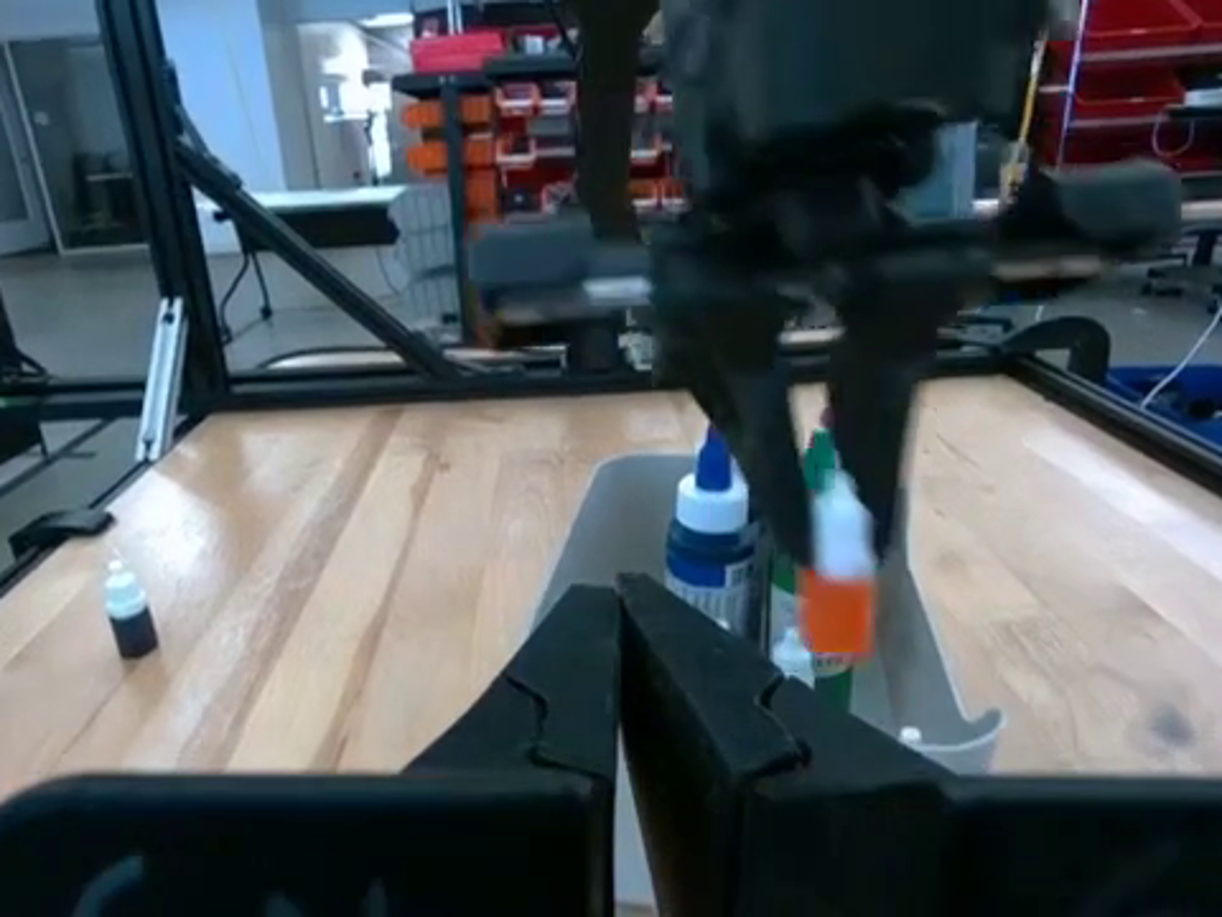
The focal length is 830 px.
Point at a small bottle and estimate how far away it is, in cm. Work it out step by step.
Pixel: (126, 594)
Opposite edges: (110, 560), (142, 655)
Span in the image = sqrt((142 - 110)^2 + (655 - 560)^2) = 100 px
Actual span: about 4.9 cm
Distance from the camera = focal length * actual span / span in the image = 830 * 4.9 / 100 = 40.7 cm
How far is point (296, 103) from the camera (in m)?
4.60
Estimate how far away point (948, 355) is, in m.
0.74
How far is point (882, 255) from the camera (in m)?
0.21
